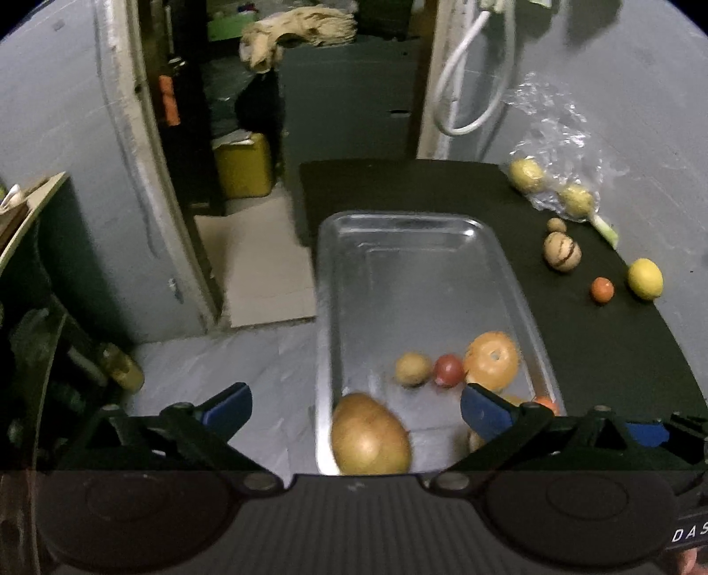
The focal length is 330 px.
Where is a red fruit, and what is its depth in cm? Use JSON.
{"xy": [448, 370], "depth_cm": 25.0}
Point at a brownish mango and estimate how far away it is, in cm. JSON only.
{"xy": [369, 436], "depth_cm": 18.3}
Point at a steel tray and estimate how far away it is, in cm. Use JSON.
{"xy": [398, 219], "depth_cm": 37.9}
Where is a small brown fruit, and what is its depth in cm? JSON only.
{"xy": [412, 368], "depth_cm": 24.8}
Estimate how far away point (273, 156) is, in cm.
158.7
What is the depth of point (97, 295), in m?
0.849
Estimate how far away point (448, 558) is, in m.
0.037
